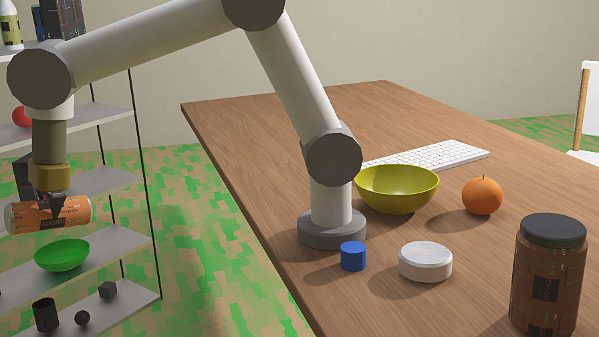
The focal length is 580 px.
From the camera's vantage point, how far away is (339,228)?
1.023 m

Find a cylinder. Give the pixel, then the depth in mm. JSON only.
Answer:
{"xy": [353, 256], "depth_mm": 940}

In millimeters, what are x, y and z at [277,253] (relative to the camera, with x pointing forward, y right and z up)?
(1020, -38, -149)

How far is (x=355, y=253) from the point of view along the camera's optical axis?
93.8cm

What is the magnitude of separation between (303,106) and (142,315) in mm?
1639

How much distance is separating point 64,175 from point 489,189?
0.760m

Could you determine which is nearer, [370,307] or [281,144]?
[370,307]

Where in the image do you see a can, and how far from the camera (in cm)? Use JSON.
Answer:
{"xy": [43, 216], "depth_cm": 97.4}

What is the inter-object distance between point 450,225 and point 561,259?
1.226 ft

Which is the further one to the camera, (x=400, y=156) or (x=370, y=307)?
(x=400, y=156)

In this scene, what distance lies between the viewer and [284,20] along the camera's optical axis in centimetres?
90.6

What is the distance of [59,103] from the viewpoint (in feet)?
2.981

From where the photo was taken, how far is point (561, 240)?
2.350 ft

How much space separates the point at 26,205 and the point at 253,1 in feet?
1.659

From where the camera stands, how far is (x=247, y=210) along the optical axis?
3.923 feet

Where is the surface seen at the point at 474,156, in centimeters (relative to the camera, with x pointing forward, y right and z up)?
(140.5, 42.5, 3.0)

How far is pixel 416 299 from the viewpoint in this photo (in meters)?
0.870

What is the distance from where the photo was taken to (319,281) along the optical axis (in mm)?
928

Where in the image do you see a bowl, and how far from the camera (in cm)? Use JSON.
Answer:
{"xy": [396, 184], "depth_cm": 123.0}

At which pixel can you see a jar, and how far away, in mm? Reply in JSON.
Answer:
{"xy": [547, 274], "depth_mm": 733}

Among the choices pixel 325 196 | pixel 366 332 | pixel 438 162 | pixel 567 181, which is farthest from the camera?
pixel 438 162
